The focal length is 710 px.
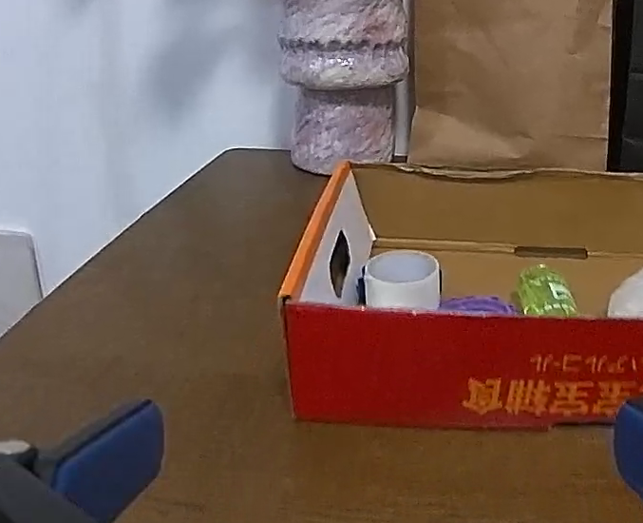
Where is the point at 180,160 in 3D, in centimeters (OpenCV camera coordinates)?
(-18.4, -13.0, 90.6)

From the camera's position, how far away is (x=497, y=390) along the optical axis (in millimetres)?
339

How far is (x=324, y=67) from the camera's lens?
2.208ft

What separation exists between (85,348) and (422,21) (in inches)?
19.26

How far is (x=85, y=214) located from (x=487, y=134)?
58.0cm

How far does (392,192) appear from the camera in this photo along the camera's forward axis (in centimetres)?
54.5

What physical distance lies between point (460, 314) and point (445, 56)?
0.46m

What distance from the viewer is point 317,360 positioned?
1.140 feet

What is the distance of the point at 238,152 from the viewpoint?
2.699 feet

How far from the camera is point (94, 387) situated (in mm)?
401

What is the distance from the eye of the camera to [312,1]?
0.65 meters

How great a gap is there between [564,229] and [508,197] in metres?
0.05

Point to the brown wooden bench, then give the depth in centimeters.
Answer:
[167,318], 47.5 centimeters

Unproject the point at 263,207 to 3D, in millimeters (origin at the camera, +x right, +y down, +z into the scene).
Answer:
(-54, -50, 662)

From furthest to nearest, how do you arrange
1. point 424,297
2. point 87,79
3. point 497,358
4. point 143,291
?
1. point 87,79
2. point 143,291
3. point 424,297
4. point 497,358

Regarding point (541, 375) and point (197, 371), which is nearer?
point (541, 375)

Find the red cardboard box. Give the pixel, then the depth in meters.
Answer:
(585,368), 0.325 meters

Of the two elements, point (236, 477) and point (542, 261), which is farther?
point (542, 261)

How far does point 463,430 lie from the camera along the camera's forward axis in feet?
1.17
